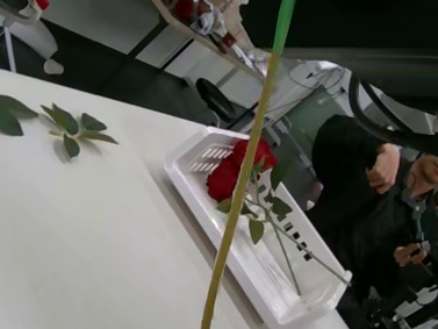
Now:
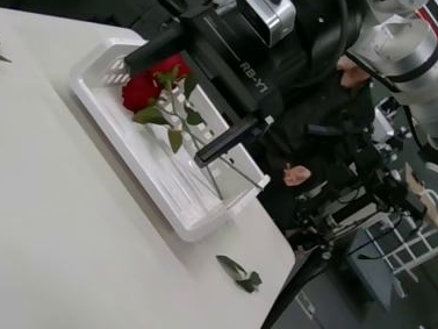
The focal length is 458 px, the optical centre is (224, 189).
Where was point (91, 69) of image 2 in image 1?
[185, 156]
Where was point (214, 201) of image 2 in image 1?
[293, 297]
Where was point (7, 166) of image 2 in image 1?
[115, 243]
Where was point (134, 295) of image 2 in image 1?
out of view
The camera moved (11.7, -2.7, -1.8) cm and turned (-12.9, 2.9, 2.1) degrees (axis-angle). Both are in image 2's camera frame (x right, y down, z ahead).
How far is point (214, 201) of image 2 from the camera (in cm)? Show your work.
Same point in image 1: (293, 297)
Lens distortion: small
Without the rotation = (293, 297) rotated by (12.9, -2.9, -2.1) degrees = (270, 190)
Parallax in x = 270 - 214 = 56 px
Pixels from centre = 270 - 224 = 46 px
Depth = (focal length · move right - pixels from centre · move ahead) / parallax = (458 · 11.7 - 46 · (-1.8)) / 56 = (5358.6 - (-82.8)) / 56 = 5441.4 / 56 = 97.2 cm
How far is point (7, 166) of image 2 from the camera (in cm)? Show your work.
Same point in image 1: (115, 243)
Lens distortion: small
Without the rotation = (115, 243) rotated by (12.9, -2.9, -2.1) degrees = (91, 144)
Parallax in x = 91 - 7 = 84 px
Pixels from centre = 91 - 224 = -133 px
Depth = (focal length · move right - pixels from centre · move ahead) / parallax = (458 · 11.7 - (-133) · (-1.8)) / 84 = (5358.6 - 239.4) / 84 = 5119.2 / 84 = 60.9 cm
